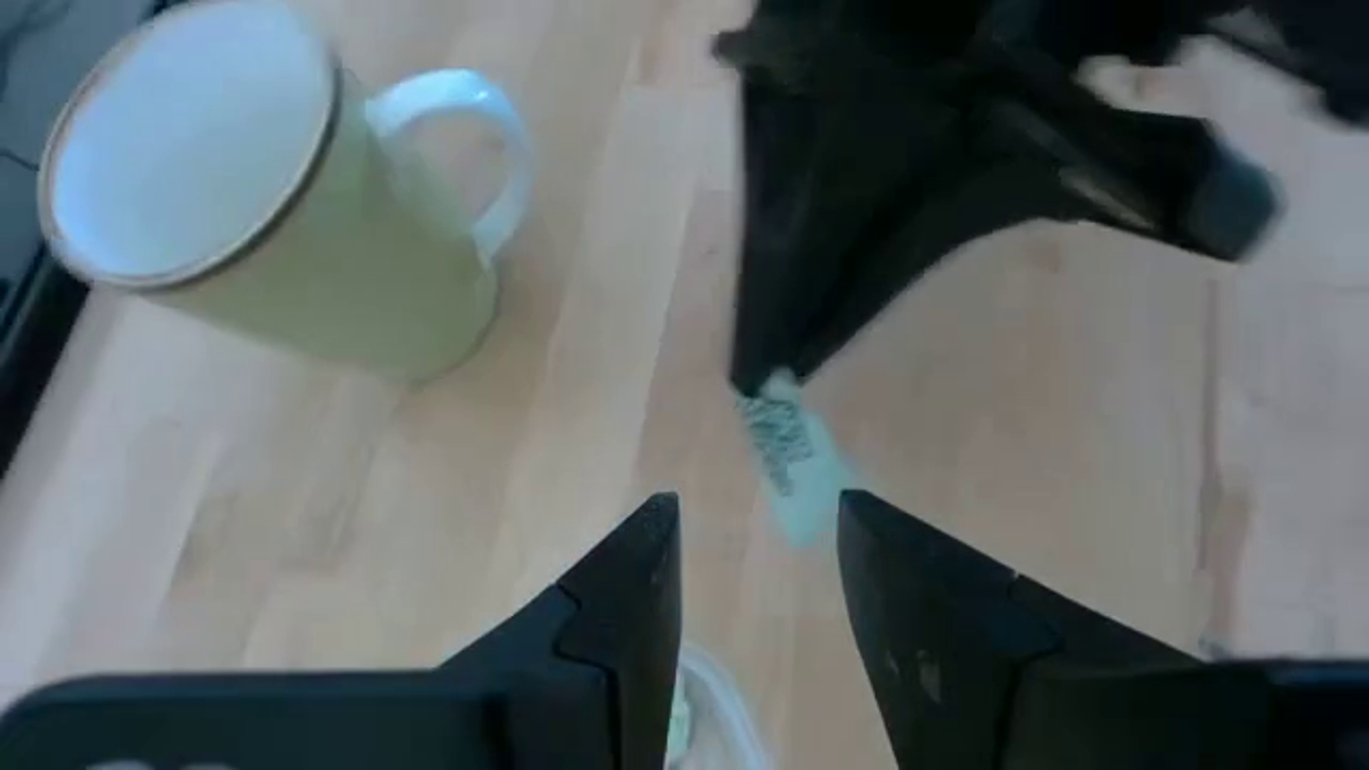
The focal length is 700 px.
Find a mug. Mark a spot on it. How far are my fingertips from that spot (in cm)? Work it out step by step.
Where the fingertips would meet: pixel (754, 513), depth ≈ 11.0 cm
Mug: pixel (244, 202), depth ≈ 17.9 cm
Forward = object depth - fingertip depth = 17.9 - 11.0 = 6.9 cm
Right of the fingertips ≈ -12.6 cm
Down from the fingertips ≈ -6.9 cm
Distance = sqrt(forward^2 + right^2 + down^2) = sqrt(6.9^2 + (-12.6)^2 + (-6.9)^2) = 15.9 cm
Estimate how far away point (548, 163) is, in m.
0.308
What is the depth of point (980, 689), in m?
0.065
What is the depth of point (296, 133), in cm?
18.2
